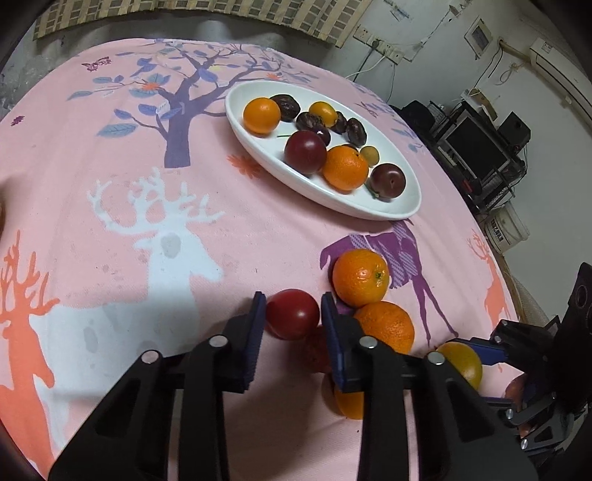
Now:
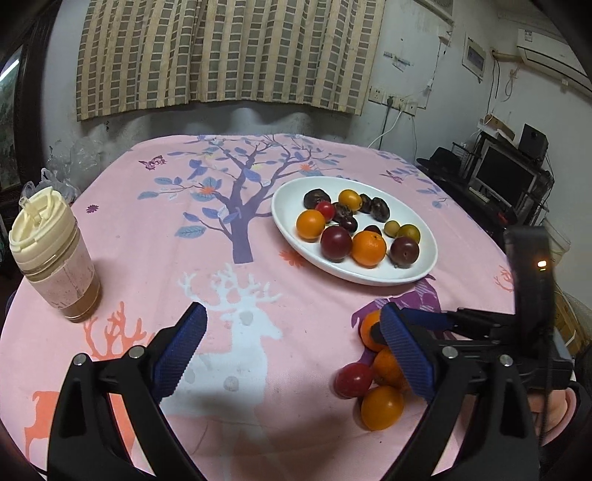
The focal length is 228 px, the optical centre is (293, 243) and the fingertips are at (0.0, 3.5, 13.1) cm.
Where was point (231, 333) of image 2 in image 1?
[148, 269]
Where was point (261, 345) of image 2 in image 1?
[190, 290]
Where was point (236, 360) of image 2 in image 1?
[153, 315]
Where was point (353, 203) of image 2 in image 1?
[327, 117]
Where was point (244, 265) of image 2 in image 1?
[177, 170]
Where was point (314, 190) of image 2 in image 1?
[281, 95]
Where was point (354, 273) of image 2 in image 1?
[328, 192]
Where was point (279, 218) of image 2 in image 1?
[233, 113]
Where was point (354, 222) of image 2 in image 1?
[328, 135]
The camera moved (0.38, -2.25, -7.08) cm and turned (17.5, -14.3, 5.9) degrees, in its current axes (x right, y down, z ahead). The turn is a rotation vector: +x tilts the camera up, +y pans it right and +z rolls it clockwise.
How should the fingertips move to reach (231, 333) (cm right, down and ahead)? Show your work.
Same point in image 1: (148, 269)
Lens distortion: too large to triangulate
Depth by eye ≈ 19.1 cm
Right of the camera ≈ -5.6 cm
Down from the camera ≈ 8.2 cm
From the fingertips = (right, down, depth) - fingertips = (-5.6, 8.2, 19.1) - (0.0, 3.5, 13.1) = (-5.6, 4.7, 6.0) cm
Between the fingers? no
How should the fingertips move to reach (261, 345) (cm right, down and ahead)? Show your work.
Same point in image 1: (190, 290)
Lens distortion: too large to triangulate
Depth by eye ≈ 18.7 cm
Right of the camera ≈ -2.8 cm
Down from the camera ≈ 9.1 cm
From the fingertips = (right, down, depth) - fingertips = (-2.8, 9.1, 18.7) - (0.0, 3.5, 13.1) = (-2.8, 5.6, 5.6) cm
Between the fingers? no
